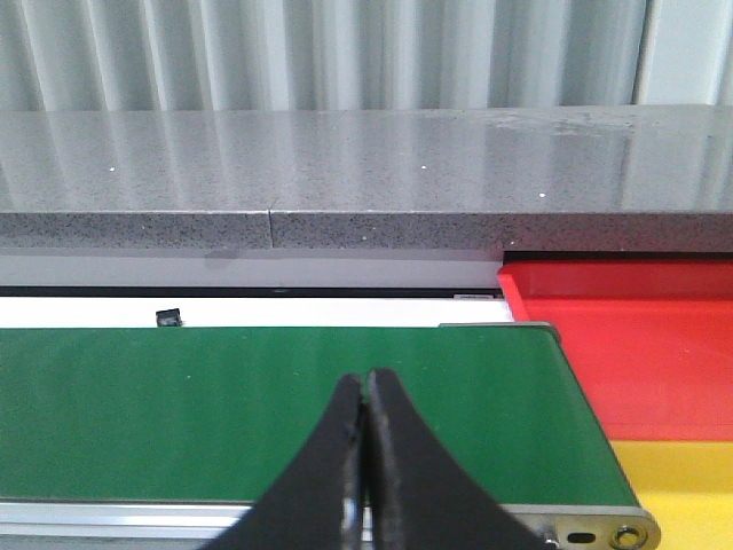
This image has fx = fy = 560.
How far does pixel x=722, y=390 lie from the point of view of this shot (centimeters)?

41 centimeters

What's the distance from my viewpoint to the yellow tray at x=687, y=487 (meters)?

0.32 meters

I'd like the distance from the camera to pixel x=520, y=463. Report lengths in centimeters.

26 centimeters

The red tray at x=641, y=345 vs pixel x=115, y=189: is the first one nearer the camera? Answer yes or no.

yes

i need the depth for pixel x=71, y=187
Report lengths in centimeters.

62 centimeters

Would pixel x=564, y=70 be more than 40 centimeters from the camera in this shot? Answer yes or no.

yes

